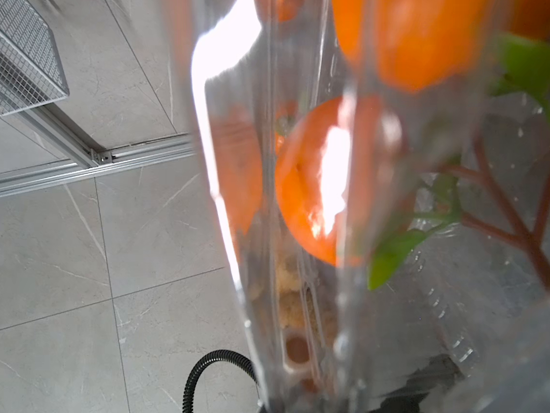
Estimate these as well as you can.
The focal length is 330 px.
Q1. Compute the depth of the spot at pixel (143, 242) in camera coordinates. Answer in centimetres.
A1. 75.3 centimetres

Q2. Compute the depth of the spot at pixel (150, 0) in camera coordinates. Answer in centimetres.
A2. 47.6 centimetres

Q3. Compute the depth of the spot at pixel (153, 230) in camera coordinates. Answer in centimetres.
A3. 75.9 centimetres

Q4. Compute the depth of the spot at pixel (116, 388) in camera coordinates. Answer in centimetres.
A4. 67.8 centimetres

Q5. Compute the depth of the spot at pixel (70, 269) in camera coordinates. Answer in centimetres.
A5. 74.4 centimetres

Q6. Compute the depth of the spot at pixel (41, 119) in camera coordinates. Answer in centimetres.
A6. 60.1 centimetres

